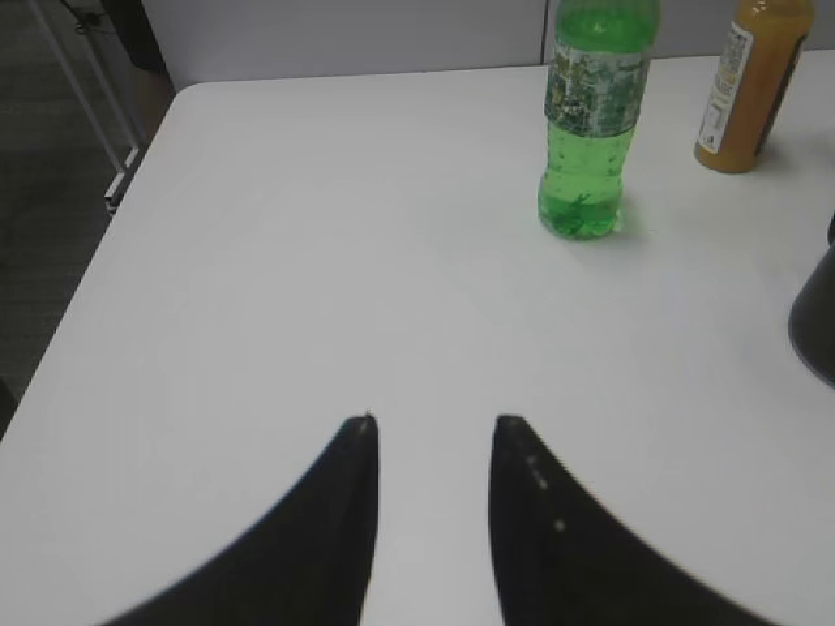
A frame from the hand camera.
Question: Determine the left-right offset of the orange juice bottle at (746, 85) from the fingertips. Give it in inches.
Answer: Right by 9.0 in.

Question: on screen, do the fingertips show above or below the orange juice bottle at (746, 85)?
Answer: Below.

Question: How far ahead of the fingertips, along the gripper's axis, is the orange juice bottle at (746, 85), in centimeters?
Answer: 38.4 cm.

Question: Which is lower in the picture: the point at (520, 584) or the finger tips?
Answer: The point at (520, 584).

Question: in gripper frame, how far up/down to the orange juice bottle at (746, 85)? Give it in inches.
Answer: Up by 2.0 in.

